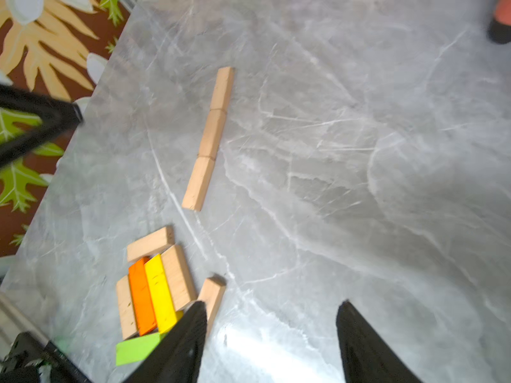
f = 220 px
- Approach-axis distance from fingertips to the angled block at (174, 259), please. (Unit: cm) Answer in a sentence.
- Depth-wise, along the approach, the angled block at (174, 259) lies in front of the fingers by 15.9 centimeters.
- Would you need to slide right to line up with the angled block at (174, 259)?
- No.
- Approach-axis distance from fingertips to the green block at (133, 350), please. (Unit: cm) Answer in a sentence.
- Measured along the approach axis, the fingertips are short of the green block at (133, 350) by 9.8 centimeters.
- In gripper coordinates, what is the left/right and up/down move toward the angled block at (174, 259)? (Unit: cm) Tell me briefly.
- The gripper should go 13.2 centimeters left and 12.2 centimeters down.
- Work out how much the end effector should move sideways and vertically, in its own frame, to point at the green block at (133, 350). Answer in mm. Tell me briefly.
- The gripper should go 177 millimeters left and 208 millimeters down.
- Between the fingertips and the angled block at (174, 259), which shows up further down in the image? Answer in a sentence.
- In the image, the fingertips appear further down.
